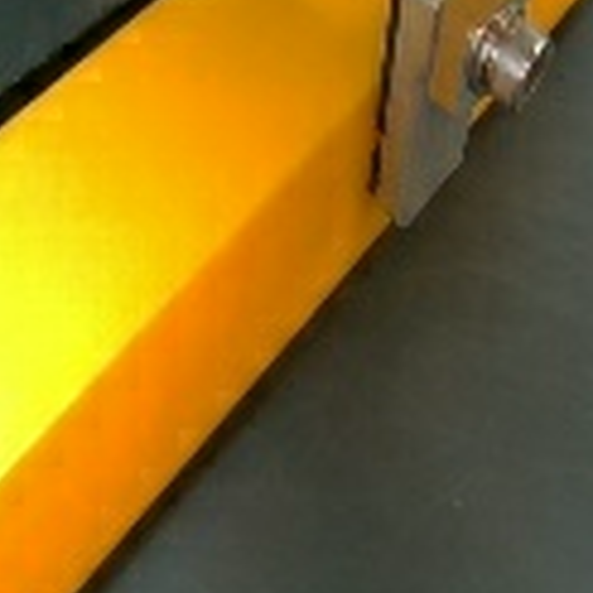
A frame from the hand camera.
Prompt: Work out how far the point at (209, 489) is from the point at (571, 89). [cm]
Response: 11.5 cm

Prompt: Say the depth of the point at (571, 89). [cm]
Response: 18.5 cm

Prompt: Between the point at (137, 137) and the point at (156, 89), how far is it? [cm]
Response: 0.8 cm

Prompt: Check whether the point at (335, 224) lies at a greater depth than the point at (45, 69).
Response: no

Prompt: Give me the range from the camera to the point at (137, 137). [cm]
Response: 11.2 cm

